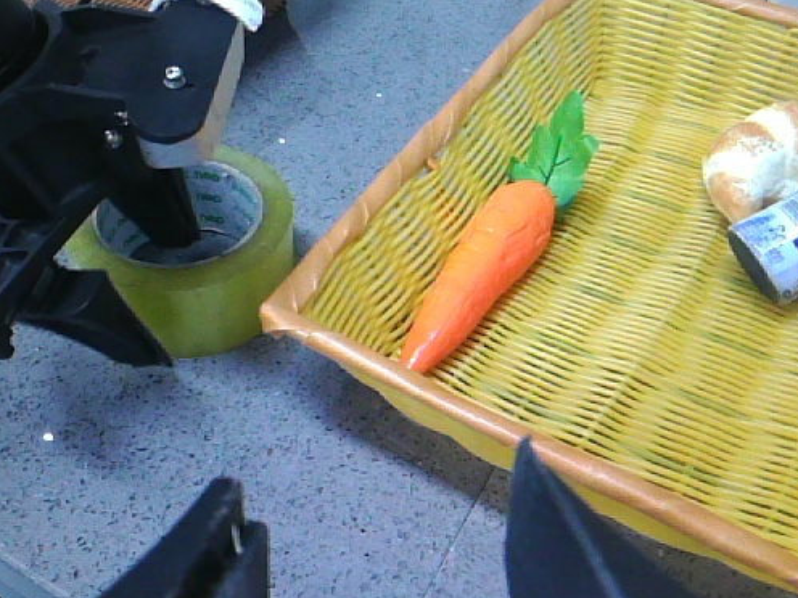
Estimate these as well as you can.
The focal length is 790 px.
can see the bread roll:
Yes.
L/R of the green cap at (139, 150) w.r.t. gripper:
Green cap not found.
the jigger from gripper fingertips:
No jigger in view.
carrot position in the image:
(485, 270)
pixel of the tape:
(227, 277)
